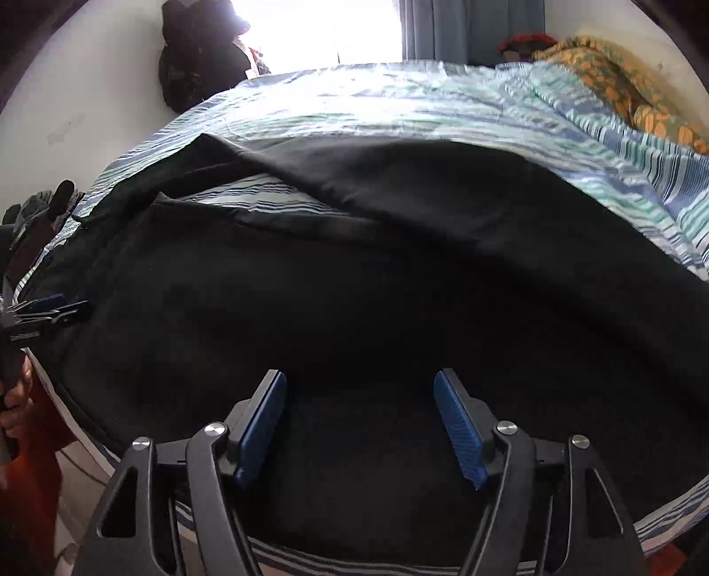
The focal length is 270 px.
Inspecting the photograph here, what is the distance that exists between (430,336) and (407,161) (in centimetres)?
15.4

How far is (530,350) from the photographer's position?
11.2 centimetres

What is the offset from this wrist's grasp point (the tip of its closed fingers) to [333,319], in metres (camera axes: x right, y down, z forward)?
(-0.012, -0.029, -0.002)

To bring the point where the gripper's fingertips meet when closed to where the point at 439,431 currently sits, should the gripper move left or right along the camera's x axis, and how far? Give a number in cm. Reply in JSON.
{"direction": "right", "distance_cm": 3.2}

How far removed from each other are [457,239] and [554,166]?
26.9cm

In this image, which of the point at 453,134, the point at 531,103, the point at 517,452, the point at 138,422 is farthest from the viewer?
the point at 531,103

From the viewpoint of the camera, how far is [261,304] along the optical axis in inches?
5.14

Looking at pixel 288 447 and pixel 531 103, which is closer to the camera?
pixel 288 447

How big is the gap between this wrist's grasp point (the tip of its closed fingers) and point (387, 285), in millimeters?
48

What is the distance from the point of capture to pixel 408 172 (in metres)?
0.193

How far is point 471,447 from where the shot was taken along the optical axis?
7.0 cm

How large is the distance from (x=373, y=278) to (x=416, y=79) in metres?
1.046

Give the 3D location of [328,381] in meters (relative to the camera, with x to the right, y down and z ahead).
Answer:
(-0.013, 0.034, 0.115)

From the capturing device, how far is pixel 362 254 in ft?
0.480

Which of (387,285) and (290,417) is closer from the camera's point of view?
(290,417)

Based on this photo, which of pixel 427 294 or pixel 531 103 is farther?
pixel 531 103

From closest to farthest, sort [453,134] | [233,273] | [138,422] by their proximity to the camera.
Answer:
[138,422] < [233,273] < [453,134]

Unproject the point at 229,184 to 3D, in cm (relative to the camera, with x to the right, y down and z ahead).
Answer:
(-13.9, -13.0, 25.1)

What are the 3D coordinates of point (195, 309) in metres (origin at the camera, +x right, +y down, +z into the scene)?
(-0.088, 0.003, 0.130)

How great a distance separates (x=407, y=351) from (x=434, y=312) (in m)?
0.024

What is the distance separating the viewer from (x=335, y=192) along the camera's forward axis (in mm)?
186

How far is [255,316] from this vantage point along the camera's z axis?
12.8 cm

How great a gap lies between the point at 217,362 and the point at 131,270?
12.2 centimetres

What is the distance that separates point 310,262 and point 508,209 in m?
0.138

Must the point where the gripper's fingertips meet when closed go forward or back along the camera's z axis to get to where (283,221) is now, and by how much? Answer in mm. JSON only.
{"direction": "forward", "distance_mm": 39}

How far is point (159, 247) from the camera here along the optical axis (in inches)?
6.45

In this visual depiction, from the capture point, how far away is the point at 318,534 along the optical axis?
76mm
